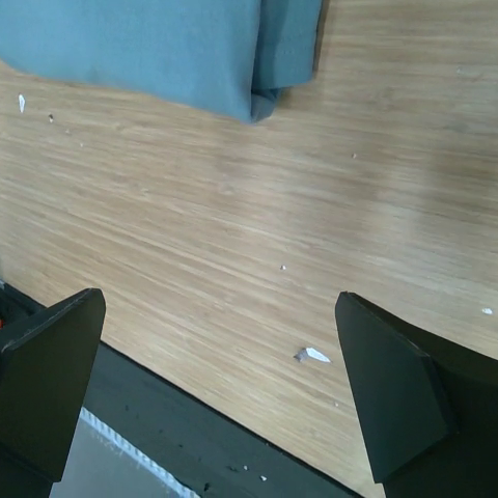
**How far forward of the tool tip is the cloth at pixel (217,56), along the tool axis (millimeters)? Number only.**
110

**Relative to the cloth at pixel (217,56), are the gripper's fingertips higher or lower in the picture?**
lower

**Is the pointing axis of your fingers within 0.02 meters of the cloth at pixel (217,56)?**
no

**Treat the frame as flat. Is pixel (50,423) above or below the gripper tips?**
below

